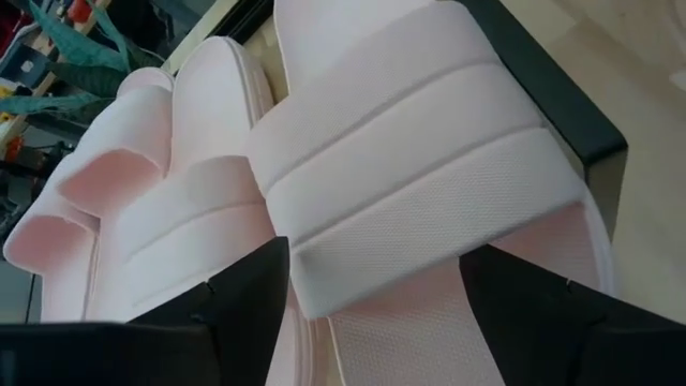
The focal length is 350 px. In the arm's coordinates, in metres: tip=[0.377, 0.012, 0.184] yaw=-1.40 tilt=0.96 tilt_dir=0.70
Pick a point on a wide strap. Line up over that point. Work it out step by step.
Wide strap: at (417, 193)
Going straight down, the gripper lands at: (377, 256)
Error right in the image ≈ 0.019 m
Error up in the image ≈ 0.014 m
Image right, in the arm's axes = (cos(yaw), sin(yaw)) = (cos(-1.40), sin(-1.40)) = (0.170, -0.985)
Image up, in the arm's axes = (-sin(yaw), cos(yaw)) = (0.985, 0.170)
Move = error right × image right + error up × image up = 0.019 × (0.170, -0.985) + 0.014 × (0.985, 0.170) = (0.017, -0.016) m
New position = tip + move = (0.377, 0.012) + (0.017, -0.016) = (0.394, -0.004) m
Length of the move = √(0.017² + (-0.016)²) = 0.023 m
Lined up before moving (within 0.02 m)? 0.023 ≥ 0.02, so no
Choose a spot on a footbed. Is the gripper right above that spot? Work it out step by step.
Footbed: at (407, 321)
Going straight down, the gripper lands at: (377, 256)
Error right in the image ≈ -0.003 m
Error up in the image ≈ -0.018 m
Image right, in the arm's axes = (cos(yaw), sin(yaw)) = (cos(-1.40), sin(-1.40)) = (0.170, -0.985)
Image up, in the arm's axes = (-sin(yaw), cos(yaw)) = (0.985, 0.170)
Move = error right × image right + error up × image up = -0.003 × (0.170, -0.985) + (-0.018) × (0.985, 0.170) = (-0.018, 0.000) m
New position = tip + move = (0.377, 0.012) + (-0.018, 0.000) = (0.359, 0.012) m
Length of the move = √((-0.018)² + 0.000²) = 0.018 m
Lined up (within 0.02 m)? 0.018 < 0.02, so yes
